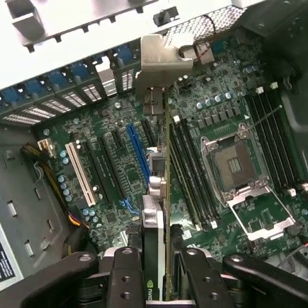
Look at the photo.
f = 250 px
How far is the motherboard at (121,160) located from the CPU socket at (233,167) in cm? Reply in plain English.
The straight-line distance between the motherboard at (121,160) and the CPU socket at (233,167) is 15.3 centimetres.
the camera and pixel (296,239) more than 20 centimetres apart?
yes
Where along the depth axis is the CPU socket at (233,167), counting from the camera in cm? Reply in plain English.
From the lens, the CPU socket at (233,167) is about 35.3 centimetres away.
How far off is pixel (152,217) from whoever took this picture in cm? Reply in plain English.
In this image, the depth of pixel (152,217) is roughly 13.9 centimetres.
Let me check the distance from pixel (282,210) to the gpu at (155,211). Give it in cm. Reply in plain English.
Measured point to point, pixel (282,210) and the gpu at (155,211) are 29.1 centimetres apart.
